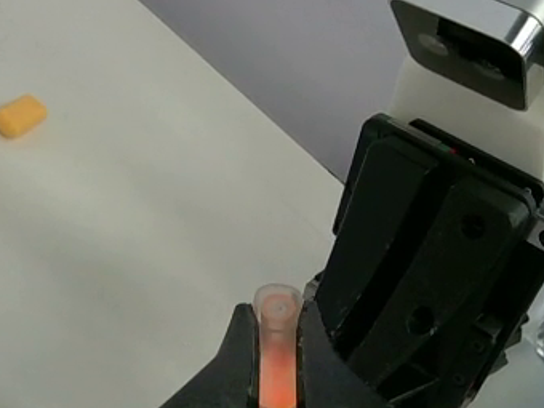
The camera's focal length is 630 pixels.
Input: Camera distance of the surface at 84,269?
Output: Looking through the camera, the surface at 84,269 is about 450 mm away.
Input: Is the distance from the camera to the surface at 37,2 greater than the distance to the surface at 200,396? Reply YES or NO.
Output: YES
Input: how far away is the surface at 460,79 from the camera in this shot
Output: The estimated depth of the surface at 460,79 from the camera is 192 mm.
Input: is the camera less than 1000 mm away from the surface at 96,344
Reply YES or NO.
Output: YES
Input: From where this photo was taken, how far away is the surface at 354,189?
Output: The surface at 354,189 has a depth from the camera of 202 mm.
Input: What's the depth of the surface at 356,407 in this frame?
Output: Judging by eye, the surface at 356,407 is 85 mm from the camera.
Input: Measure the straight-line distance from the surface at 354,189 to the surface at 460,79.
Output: The surface at 460,79 lies at a distance from the surface at 354,189 of about 47 mm.
